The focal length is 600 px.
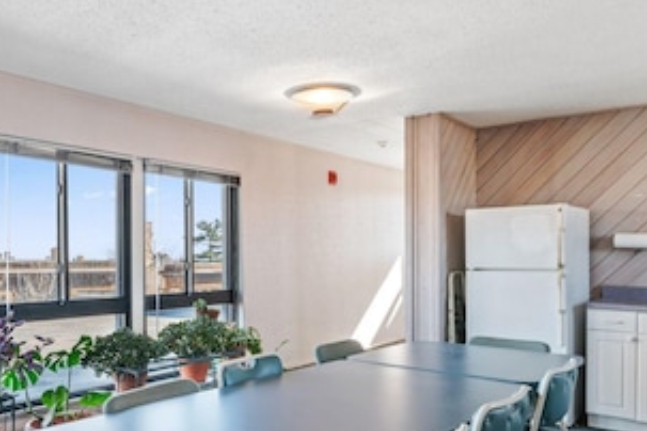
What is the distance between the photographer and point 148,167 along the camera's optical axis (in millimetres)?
4394

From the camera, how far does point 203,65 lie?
11.4 ft

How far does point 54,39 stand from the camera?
2.97 m

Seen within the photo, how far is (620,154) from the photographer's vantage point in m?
5.20

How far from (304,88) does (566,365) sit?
7.14 feet

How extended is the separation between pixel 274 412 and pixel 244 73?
89.7 inches

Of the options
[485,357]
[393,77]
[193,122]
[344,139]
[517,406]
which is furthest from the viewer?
[344,139]

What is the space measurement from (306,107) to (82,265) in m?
1.90

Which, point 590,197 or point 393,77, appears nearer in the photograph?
point 393,77

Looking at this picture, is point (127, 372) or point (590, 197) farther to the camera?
point (590, 197)

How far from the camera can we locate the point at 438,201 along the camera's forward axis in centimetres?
497

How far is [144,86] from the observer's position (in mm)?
3838

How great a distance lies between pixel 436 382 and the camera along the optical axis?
2580 mm

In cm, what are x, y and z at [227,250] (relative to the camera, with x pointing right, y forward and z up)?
(-87, 516, -32)

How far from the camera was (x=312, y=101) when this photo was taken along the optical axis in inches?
156

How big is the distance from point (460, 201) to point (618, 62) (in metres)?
1.74

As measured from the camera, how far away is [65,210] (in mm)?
3782

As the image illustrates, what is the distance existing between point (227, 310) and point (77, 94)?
2229mm

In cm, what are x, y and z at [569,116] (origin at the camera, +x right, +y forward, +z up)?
(192, 535, 77)

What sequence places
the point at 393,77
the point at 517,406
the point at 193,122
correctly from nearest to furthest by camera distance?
1. the point at 517,406
2. the point at 393,77
3. the point at 193,122

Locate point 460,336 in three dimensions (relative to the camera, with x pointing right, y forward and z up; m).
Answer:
(1.08, 5.11, -1.01)

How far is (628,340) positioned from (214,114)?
11.2 ft

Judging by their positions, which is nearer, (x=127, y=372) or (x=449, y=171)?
(x=127, y=372)
